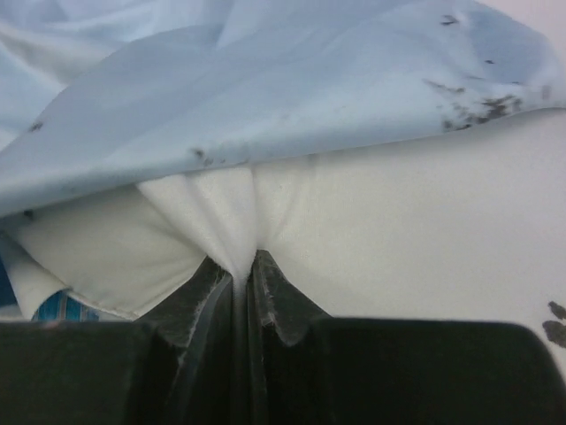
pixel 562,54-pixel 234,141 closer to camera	Pixel 234,141
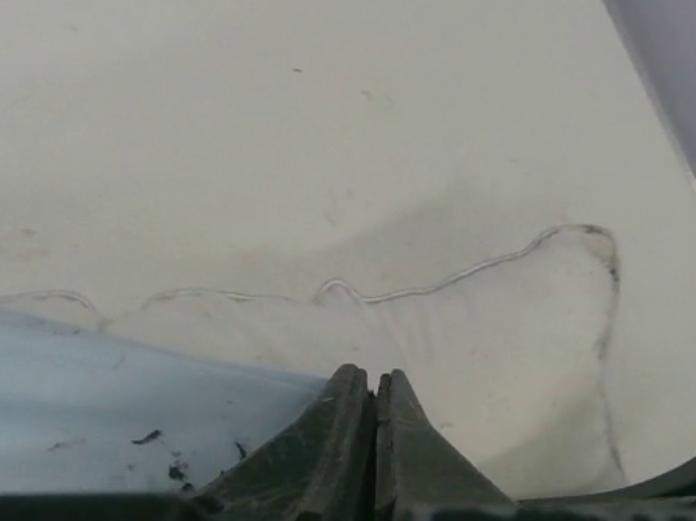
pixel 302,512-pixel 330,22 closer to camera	Pixel 302,512
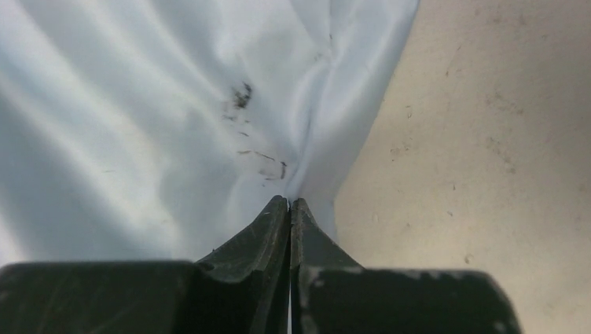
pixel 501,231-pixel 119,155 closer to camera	Pixel 119,155
